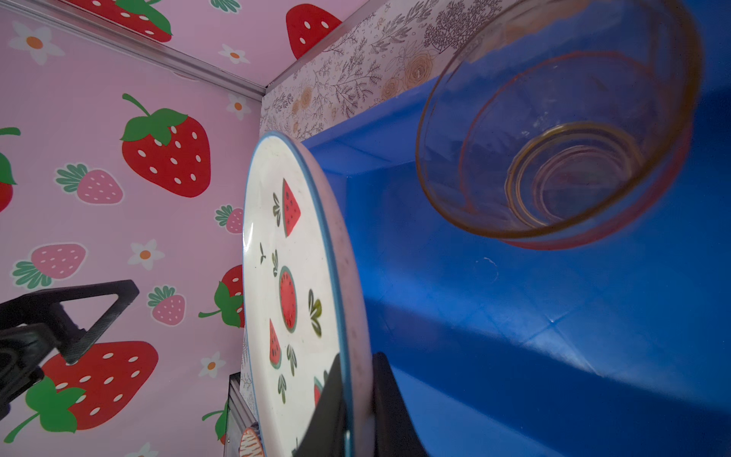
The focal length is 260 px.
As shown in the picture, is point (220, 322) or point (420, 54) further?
point (220, 322)

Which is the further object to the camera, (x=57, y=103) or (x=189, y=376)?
(x=189, y=376)

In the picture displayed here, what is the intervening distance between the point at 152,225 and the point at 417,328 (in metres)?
0.62

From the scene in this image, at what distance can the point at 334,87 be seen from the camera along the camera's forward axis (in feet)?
1.37

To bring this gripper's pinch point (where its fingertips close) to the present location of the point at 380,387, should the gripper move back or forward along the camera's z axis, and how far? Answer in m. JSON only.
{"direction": "back", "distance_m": 0.020}

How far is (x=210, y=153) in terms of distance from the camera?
645 millimetres

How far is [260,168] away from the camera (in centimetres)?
17.8

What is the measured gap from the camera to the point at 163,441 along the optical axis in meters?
0.61

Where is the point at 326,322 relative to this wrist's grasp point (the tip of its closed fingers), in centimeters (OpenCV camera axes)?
(-1.6, -0.6, 2.8)

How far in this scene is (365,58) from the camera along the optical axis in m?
0.36

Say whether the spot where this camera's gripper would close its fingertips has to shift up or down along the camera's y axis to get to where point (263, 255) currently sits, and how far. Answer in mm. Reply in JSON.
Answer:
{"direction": "up", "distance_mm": 25}

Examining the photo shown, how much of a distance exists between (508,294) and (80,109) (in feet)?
2.50

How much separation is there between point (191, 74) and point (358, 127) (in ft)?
1.98

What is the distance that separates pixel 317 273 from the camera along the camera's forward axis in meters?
0.12

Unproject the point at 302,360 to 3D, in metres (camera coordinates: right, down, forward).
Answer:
(-0.034, 0.075, 0.149)

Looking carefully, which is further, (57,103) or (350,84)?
(57,103)

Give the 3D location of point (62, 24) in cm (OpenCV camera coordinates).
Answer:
(-54.4, -33.7, 46.7)

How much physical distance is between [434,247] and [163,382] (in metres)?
0.73

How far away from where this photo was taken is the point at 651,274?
0.491ft

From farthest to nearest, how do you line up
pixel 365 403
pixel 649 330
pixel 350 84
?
pixel 350 84 → pixel 649 330 → pixel 365 403

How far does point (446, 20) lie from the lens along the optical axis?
0.27m

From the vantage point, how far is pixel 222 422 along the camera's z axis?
0.70 meters

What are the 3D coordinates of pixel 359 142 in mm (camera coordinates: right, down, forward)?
(-2, -70, 241)

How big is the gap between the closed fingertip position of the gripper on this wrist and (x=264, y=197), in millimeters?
139

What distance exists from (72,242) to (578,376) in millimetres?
779

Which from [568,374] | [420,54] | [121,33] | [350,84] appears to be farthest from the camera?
[121,33]

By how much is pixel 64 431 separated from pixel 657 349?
89.1 centimetres
